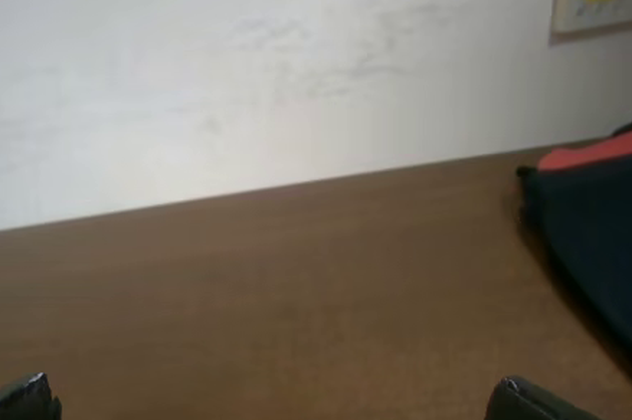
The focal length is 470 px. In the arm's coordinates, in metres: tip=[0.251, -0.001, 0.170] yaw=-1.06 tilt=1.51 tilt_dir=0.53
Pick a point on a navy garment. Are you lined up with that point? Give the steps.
Navy garment: at (631, 215)
Going straight down, the gripper lands: below the picture
Error right in the picture ≈ 0.279 m
Error up in the picture ≈ 0.285 m
Picture right, in the arm's axes = (cos(yaw), sin(yaw)) = (cos(-1.06), sin(-1.06)) = (0.489, -0.872)
Picture up, in the arm's axes = (-sin(yaw), cos(yaw)) = (0.872, 0.489)
Move = error right × picture right + error up × picture up = 0.279 × (0.489, -0.872) + 0.285 × (0.872, 0.489) = (0.385, -0.104) m
New position = tip + move = (0.251, -0.001) + (0.385, -0.104) = (0.636, -0.105) m
Length of the move = √(0.385² + (-0.104)²) = 0.399 m
Lined up (within 0.02 m)? 0.399 ≥ 0.02, so no
